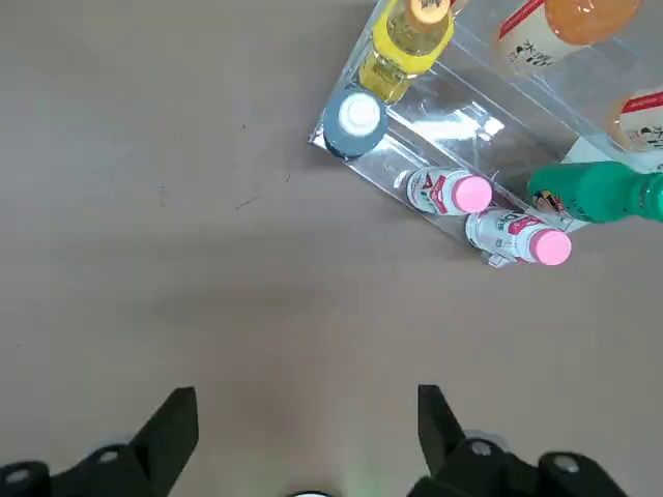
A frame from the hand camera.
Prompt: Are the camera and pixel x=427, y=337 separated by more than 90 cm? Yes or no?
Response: No.

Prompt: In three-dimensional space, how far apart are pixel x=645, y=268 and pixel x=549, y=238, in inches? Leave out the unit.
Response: 13.8

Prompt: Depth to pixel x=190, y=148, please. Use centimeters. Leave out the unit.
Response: 59.9

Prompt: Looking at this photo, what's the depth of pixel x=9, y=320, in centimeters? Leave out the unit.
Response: 64.2

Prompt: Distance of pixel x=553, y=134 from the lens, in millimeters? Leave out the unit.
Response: 547

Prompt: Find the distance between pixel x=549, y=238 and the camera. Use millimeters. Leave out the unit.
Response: 435

